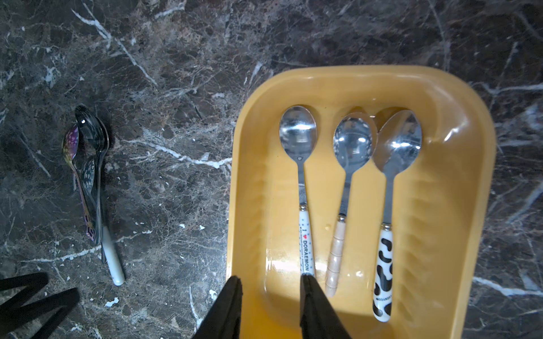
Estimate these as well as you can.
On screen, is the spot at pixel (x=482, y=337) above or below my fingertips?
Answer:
below
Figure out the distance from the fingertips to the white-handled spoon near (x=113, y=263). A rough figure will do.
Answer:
299 mm
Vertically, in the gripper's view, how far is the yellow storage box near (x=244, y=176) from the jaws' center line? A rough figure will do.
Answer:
13 mm up
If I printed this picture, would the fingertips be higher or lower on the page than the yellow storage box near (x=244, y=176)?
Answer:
lower
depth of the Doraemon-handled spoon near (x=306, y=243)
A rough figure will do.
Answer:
196 mm
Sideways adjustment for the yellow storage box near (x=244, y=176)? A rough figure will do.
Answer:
22 mm left
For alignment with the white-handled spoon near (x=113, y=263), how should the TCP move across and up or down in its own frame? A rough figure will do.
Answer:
228 mm left, 145 mm down
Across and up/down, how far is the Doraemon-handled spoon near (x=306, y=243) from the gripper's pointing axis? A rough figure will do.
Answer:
37 mm right, 60 mm down
